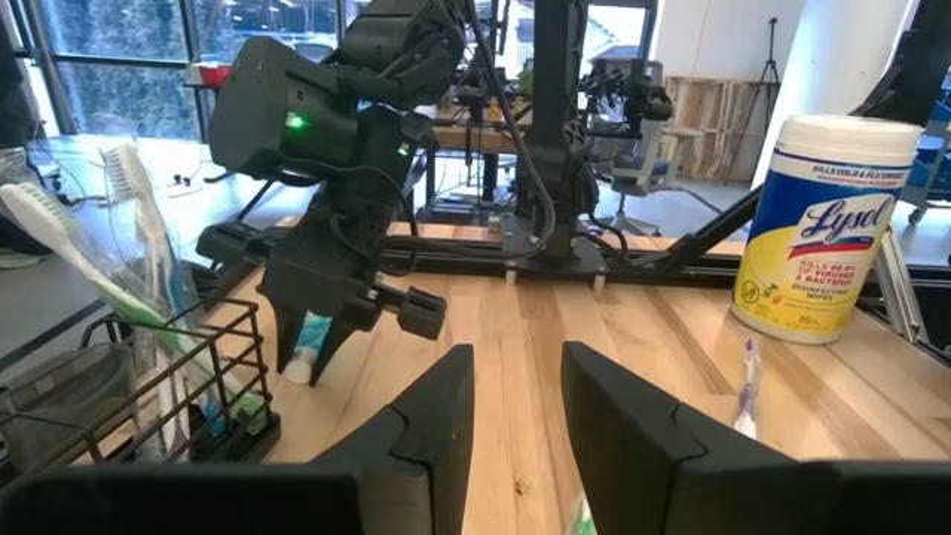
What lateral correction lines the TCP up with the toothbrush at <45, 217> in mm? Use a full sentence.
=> Seen from the wrist camera, the toothbrush at <45, 217> is offset from the fingertips by 209 mm left.
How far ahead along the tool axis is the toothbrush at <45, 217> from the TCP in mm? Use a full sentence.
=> In the pointing direction, the distance still to close between the jaws and the toothbrush at <45, 217> is 116 mm.
